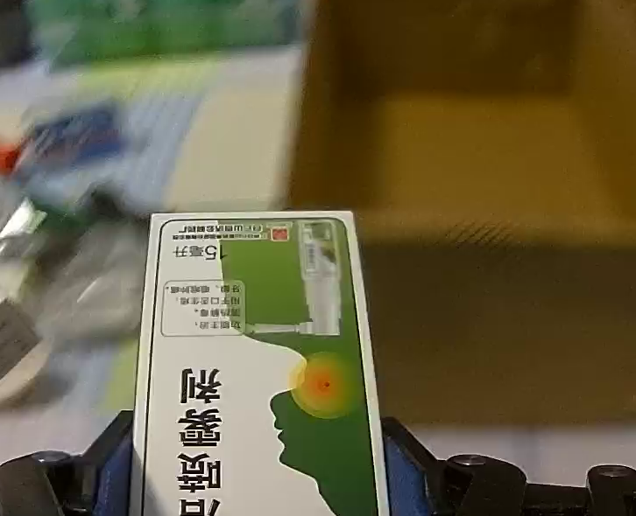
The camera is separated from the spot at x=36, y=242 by 15.4 inches.
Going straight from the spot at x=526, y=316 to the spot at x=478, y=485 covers 6.8 inches.
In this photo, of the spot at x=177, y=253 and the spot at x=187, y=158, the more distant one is the spot at x=187, y=158.
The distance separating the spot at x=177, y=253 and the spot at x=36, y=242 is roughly 11.7 inches.
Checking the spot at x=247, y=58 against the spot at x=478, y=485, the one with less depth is the spot at x=478, y=485.
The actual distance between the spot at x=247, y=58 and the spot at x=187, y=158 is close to 6.8 inches.
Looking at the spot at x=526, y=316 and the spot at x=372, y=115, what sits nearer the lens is the spot at x=526, y=316.
